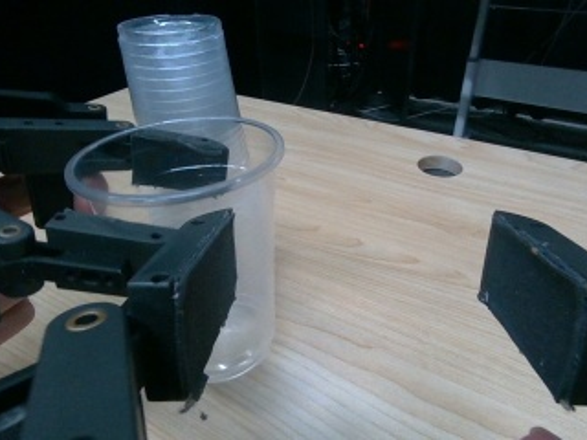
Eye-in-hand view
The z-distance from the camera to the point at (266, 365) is 9.9 in.
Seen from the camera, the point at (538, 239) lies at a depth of 2.7 in.
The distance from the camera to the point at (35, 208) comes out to 7.1 in.
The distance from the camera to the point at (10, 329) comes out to 7.3 in.
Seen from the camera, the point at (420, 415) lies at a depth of 8.6 in.
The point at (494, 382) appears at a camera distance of 9.1 in.
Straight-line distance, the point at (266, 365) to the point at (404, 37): 82.0 in.
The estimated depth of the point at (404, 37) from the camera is 77.8 in.
